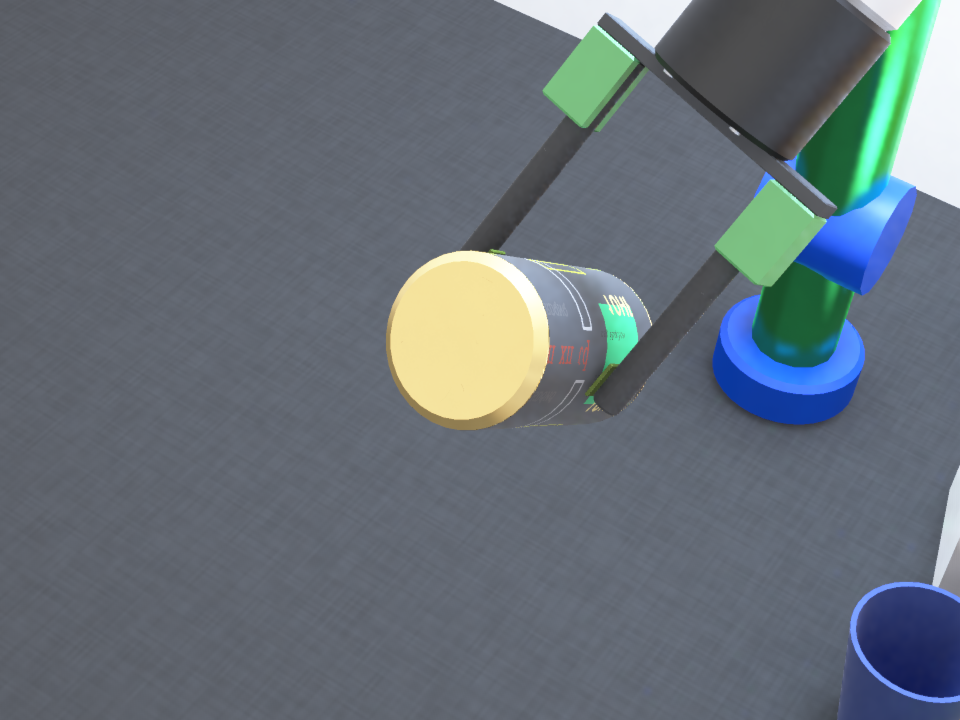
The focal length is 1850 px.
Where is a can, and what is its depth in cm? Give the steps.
Position in the image: (509, 340)
Endpoints: (503, 428), (529, 259)
Size in pixels = sqrt((529 - 503)^2 + (428 - 259)^2) = 171 px
True size ≈ 6.5 cm
Distance from the camera = focal length * true size / size in pixels = 1850 * 6.5 / 171 = 70.3 cm
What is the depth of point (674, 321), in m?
0.70
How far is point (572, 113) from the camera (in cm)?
71.3
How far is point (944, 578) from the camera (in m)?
1.05
